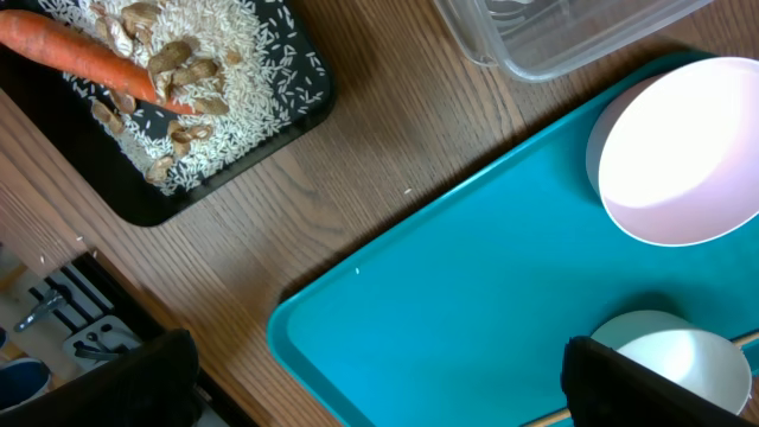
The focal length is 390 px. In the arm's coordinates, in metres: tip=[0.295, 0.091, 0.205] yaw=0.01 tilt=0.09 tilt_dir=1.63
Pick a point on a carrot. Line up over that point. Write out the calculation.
Carrot: at (38, 37)
Where the gripper would land: (382, 158)
Gap right in the picture ≈ -0.220 m
Gap up in the picture ≈ 0.083 m
Picture right, in the arm's axes = (cos(yaw), sin(yaw)) = (cos(0.01), sin(0.01)) = (1.000, 0.010)
Picture up, in the arm's axes = (-sin(yaw), cos(yaw)) = (-0.010, 1.000)
Move = gap right × picture right + gap up × picture up = -0.220 × (1.000, 0.010) + 0.083 × (-0.010, 1.000) = (-0.221, 0.081) m
Target = tip + move = (0.295, 0.091) + (-0.221, 0.081) = (0.074, 0.172) m
Length of the move = √((-0.221)² + 0.081²) = 0.235 m
Lined up to begin with (within 0.02 m)? 0.235 ≥ 0.02, so no
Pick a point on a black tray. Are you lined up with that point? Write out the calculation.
Black tray: at (32, 83)
Where the gripper would land: (382, 158)
Gap right in the picture ≈ -0.250 m
Gap up in the picture ≈ 0.055 m
Picture right, in the arm's axes = (cos(yaw), sin(yaw)) = (cos(0.01), sin(0.01)) = (1.000, 0.010)
Picture up, in the arm's axes = (-sin(yaw), cos(yaw)) = (-0.010, 1.000)
Move = gap right × picture right + gap up × picture up = -0.250 × (1.000, 0.010) + 0.055 × (-0.010, 1.000) = (-0.251, 0.052) m
Target = tip + move = (0.295, 0.091) + (-0.251, 0.052) = (0.044, 0.143) m
Length of the move = √((-0.251)² + 0.052²) = 0.256 m
Lined up (within 0.02 m)? 0.256 ≥ 0.02, so no
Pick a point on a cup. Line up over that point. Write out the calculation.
Cup: at (689, 355)
Where the gripper would land: (382, 158)
Gap right in the picture ≈ 0.282 m
Gap up in the picture ≈ -0.177 m
Picture right, in the arm's axes = (cos(yaw), sin(yaw)) = (cos(0.01), sin(0.01)) = (1.000, 0.010)
Picture up, in the arm's axes = (-sin(yaw), cos(yaw)) = (-0.010, 1.000)
Move = gap right × picture right + gap up × picture up = 0.282 × (1.000, 0.010) + (-0.177) × (-0.010, 1.000) = (0.284, -0.174) m
Target = tip + move = (0.295, 0.091) + (0.284, -0.174) = (0.579, -0.083) m
Length of the move = √(0.284² + (-0.174)²) = 0.333 m
Lined up to begin with (within 0.02 m)? 0.333 ≥ 0.02, so no
